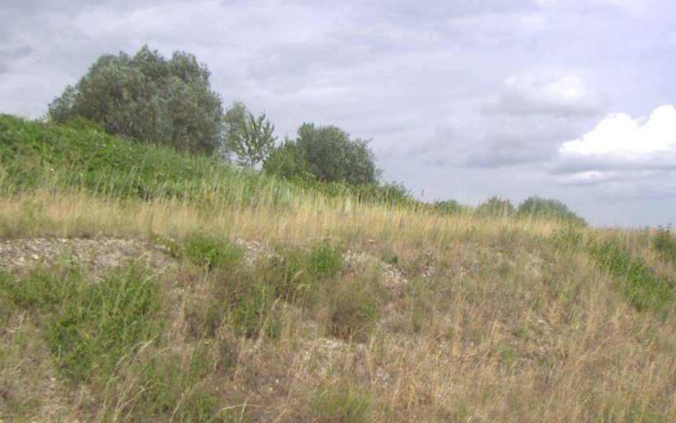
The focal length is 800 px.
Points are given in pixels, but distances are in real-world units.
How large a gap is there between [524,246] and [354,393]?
7.83 m

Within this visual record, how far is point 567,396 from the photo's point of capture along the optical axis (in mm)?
8950

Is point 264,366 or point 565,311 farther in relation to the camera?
point 565,311

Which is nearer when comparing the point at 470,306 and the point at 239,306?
the point at 239,306

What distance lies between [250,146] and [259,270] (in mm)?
50280

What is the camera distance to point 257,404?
6.50 meters

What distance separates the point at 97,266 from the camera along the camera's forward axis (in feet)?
23.8

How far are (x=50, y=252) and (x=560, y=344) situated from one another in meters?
6.59

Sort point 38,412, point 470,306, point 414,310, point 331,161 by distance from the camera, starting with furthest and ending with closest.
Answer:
point 331,161 > point 470,306 > point 414,310 > point 38,412

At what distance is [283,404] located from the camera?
22.0ft

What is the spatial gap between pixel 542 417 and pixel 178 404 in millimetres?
4206

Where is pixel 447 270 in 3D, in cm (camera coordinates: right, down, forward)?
(150, 80, 1101)

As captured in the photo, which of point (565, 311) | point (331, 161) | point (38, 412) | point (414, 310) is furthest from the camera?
point (331, 161)

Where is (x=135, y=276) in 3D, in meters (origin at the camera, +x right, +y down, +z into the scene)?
(-1.85, 0.57, 7.20)

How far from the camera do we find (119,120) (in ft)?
209

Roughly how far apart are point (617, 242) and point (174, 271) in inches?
522

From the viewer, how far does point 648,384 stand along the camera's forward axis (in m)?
10.3

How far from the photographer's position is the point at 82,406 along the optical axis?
558cm

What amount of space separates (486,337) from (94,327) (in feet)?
16.5

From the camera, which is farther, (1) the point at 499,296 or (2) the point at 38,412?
(1) the point at 499,296

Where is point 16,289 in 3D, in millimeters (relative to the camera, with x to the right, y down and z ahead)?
(-2608, 603, 6366)

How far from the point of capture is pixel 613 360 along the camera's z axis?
10.9 metres

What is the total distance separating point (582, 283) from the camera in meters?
13.0
